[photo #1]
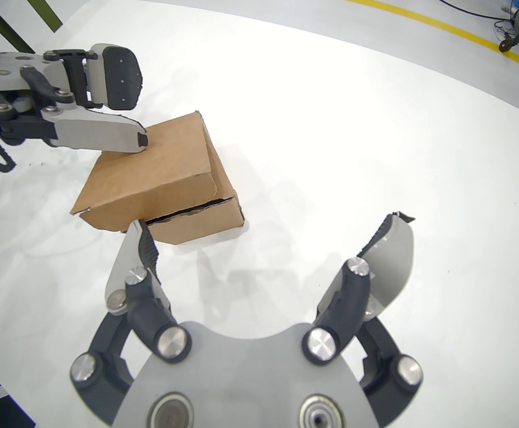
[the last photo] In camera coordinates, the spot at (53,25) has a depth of 13.1 in.
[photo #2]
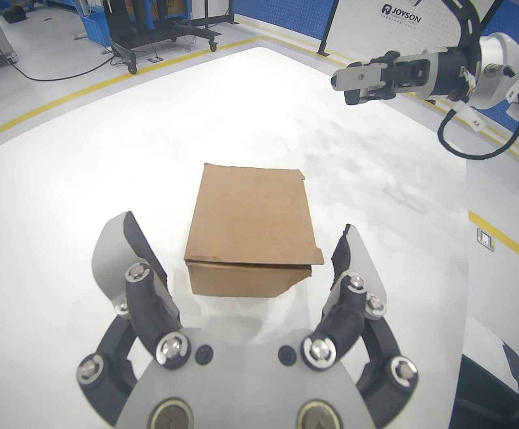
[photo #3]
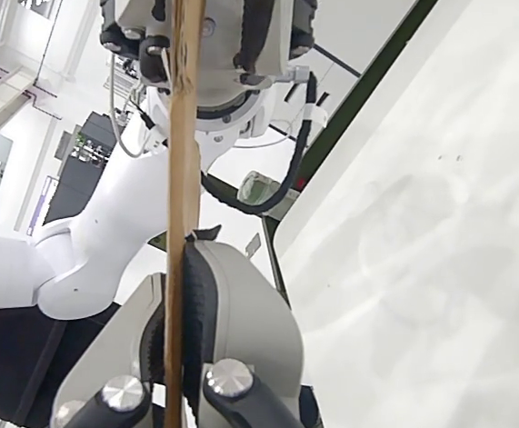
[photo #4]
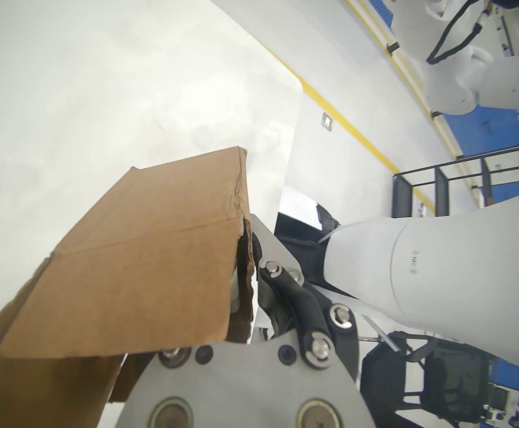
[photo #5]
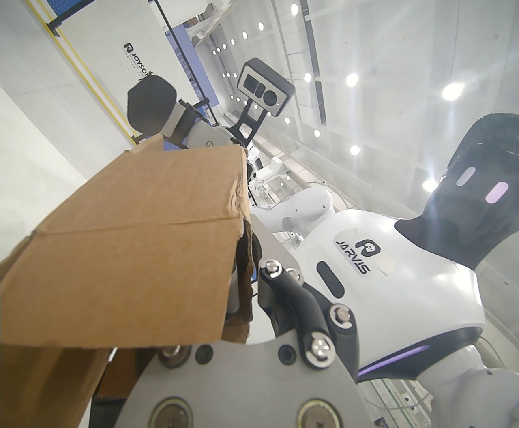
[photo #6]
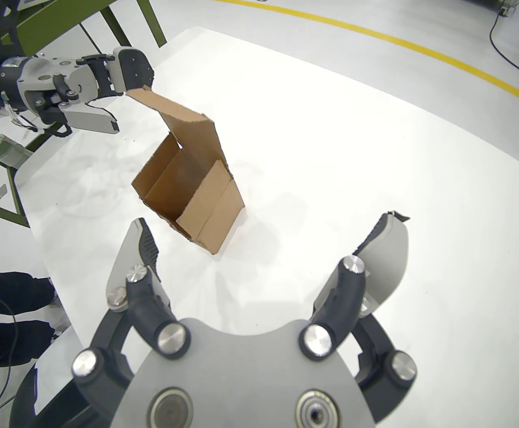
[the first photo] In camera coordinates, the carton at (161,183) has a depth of 4.3 in.
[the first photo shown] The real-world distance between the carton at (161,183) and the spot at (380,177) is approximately 8.5 in.
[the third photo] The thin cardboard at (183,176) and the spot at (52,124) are 268.1 in apart.
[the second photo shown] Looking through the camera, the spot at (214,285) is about 5.7 in away.
